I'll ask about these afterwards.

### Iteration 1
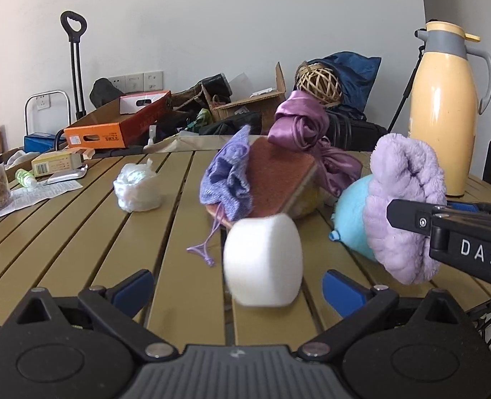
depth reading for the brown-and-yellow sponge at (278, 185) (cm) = 24.9
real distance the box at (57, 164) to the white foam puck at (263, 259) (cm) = 55.9

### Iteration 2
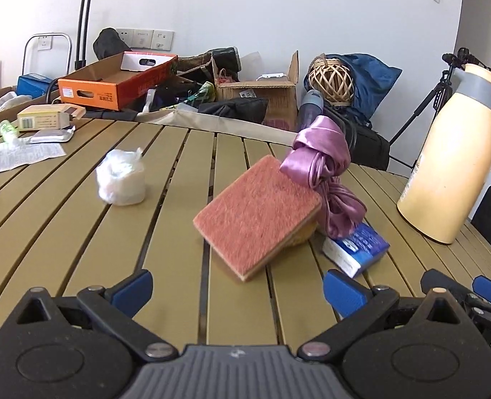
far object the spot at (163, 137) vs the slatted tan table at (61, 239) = spot at (163, 137)

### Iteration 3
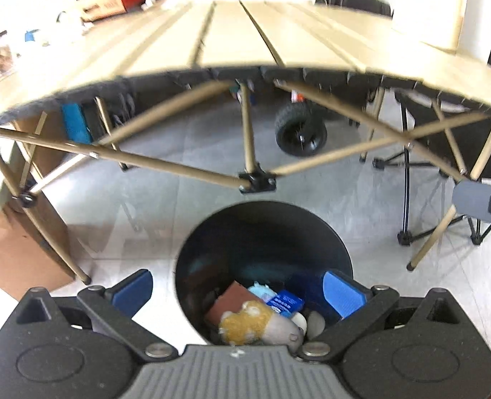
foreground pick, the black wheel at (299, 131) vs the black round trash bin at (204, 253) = black round trash bin
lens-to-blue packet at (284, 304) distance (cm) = 48.1
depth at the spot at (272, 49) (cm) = 19.5
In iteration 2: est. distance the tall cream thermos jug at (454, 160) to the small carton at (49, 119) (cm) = 75.2
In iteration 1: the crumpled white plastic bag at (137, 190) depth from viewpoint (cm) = 30.3
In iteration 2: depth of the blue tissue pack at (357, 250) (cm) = 27.1
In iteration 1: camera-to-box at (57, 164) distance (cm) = 49.2
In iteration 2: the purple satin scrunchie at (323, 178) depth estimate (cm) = 22.4
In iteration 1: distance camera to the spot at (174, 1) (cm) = 92.0
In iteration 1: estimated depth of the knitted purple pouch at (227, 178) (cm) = 21.0
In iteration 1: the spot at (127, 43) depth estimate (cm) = 96.8
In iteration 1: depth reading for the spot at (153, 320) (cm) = 16.7
